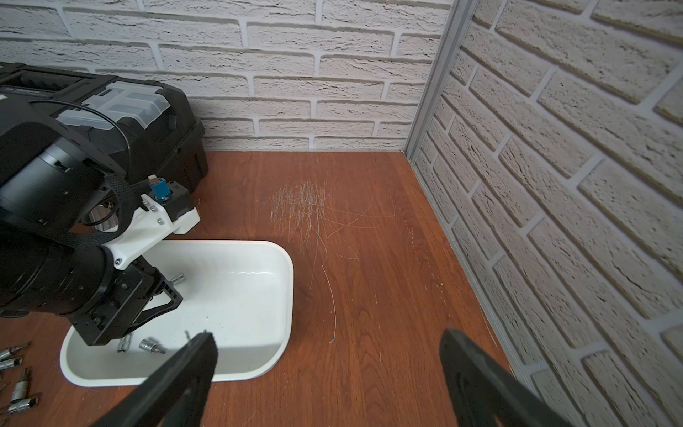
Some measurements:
Up or down in image to aim the fingers at the black toolbox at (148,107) ... up
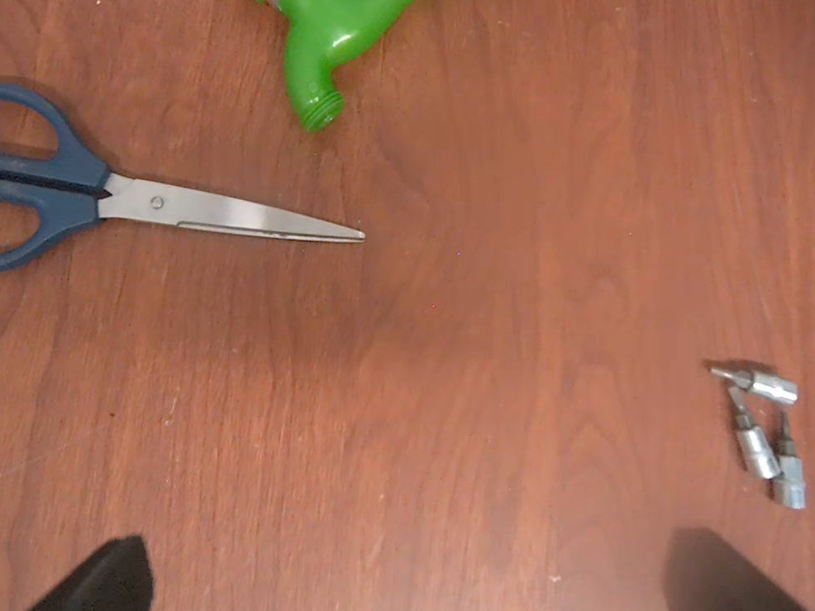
Up or down in image to aim the fingers at the green tap fitting ... up
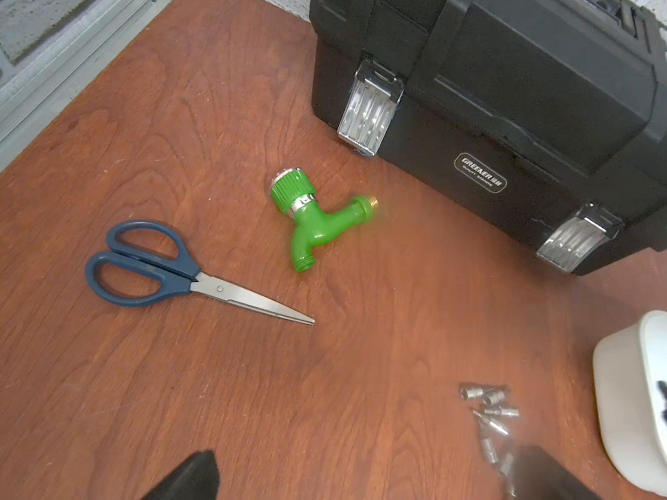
Up or down in image to aim the fingers at the black toolbox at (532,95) ... up
